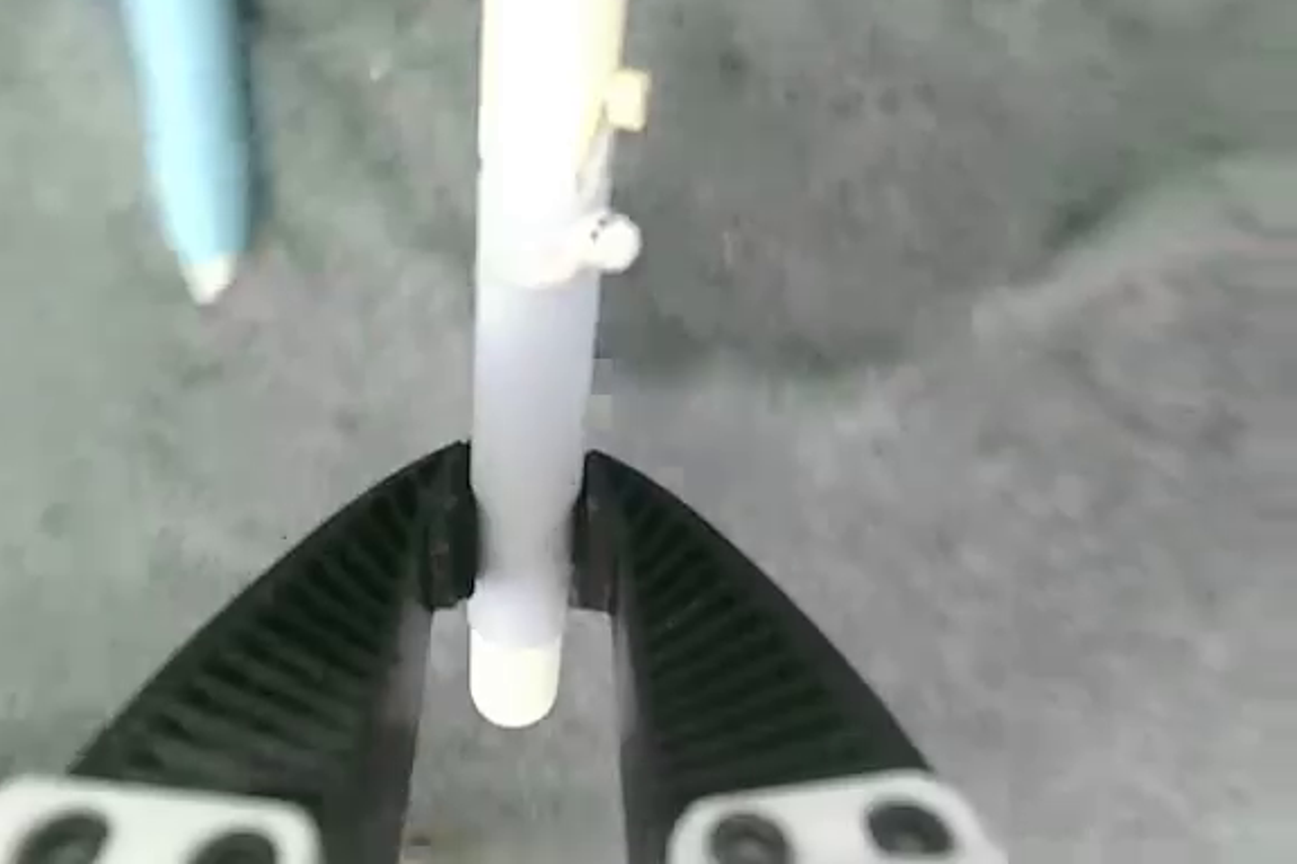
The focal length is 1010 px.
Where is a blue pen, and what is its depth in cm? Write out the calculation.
Position in the image: (170, 7)
Endpoints: (130, 45), (237, 26)
Apparent size = √((237 - 130)² + (45 - 26)²) = 109 px
Real size ≈ 1.4 cm
Distance from the camera = focal length × real size / apparent size = 1010 × 1.4 / 109 = 13.0 cm
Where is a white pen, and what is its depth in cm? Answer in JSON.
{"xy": [556, 122], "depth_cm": 9.7}
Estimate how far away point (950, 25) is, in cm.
13.7
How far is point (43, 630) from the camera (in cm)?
19.7
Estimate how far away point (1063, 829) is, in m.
0.210
